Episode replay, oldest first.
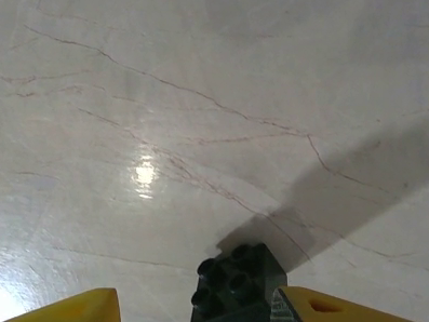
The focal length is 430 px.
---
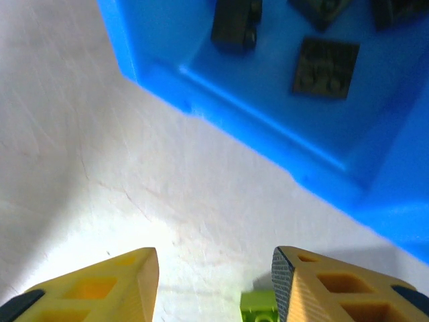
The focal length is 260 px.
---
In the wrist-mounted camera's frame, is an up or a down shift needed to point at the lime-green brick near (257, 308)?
In my own camera frame, to point at the lime-green brick near (257, 308) I have to go down.
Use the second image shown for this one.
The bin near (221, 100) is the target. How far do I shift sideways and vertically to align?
To center the bin near (221, 100) on the tool axis, the gripper moves 3 mm to the right and 40 mm up.
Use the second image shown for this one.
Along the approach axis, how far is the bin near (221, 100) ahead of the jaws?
Along the gripper's pointing direction, the bin near (221, 100) lies ahead of the fingertips by 70 mm.
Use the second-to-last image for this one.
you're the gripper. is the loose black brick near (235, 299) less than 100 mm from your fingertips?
yes
